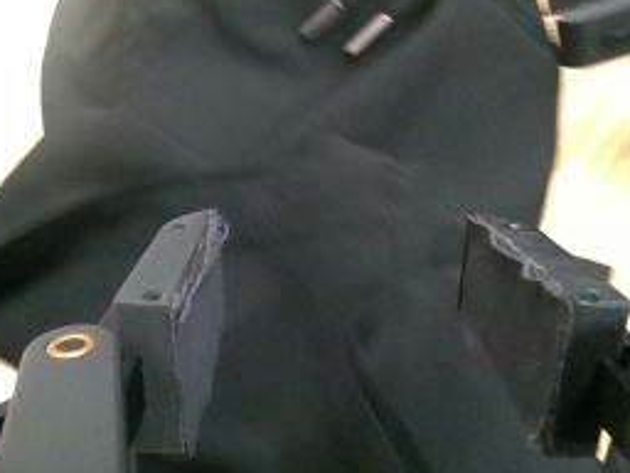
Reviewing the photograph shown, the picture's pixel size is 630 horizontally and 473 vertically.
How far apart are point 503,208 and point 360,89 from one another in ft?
0.295

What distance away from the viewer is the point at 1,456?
50 mm

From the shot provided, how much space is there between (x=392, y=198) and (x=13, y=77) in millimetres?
168

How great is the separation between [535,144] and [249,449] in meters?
0.212

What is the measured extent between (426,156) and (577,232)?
0.084 m

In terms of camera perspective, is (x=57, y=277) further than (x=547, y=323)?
Yes

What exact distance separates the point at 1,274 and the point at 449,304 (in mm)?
173

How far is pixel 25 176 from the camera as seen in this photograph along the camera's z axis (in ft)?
0.646

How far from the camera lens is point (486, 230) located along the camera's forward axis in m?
0.109

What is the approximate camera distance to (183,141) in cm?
22.6

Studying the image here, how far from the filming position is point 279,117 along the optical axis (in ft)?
0.810

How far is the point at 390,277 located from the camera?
0.225 metres

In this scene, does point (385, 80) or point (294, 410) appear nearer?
point (294, 410)

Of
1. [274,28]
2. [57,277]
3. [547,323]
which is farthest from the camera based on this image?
[274,28]

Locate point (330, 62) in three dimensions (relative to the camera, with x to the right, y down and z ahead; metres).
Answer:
(0.008, -0.087, 0.270)

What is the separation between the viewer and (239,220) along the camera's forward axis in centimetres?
22.0

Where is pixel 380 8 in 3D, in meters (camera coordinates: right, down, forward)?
(0.035, -0.124, 0.294)

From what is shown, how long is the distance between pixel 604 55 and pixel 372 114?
98 millimetres

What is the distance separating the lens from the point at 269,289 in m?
0.212

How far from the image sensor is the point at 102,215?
0.201m

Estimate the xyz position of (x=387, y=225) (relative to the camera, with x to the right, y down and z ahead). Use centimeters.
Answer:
(3.1, -0.5, 23.2)

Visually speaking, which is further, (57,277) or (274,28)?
(274,28)

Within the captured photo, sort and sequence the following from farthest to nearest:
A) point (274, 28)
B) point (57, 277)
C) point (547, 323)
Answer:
point (274, 28)
point (57, 277)
point (547, 323)
